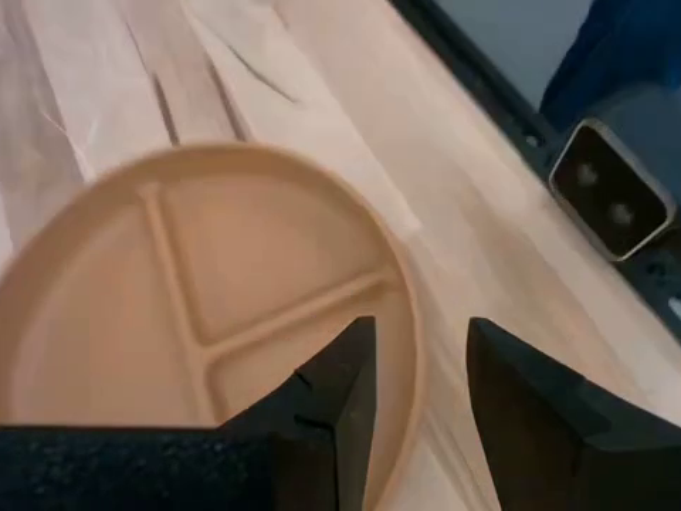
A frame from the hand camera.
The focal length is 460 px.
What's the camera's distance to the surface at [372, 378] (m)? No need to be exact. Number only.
0.09
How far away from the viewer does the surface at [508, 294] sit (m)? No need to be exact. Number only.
0.17
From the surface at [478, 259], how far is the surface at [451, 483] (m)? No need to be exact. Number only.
0.08
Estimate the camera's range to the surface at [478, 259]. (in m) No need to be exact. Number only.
0.18
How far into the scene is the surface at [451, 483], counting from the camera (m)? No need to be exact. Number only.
0.16
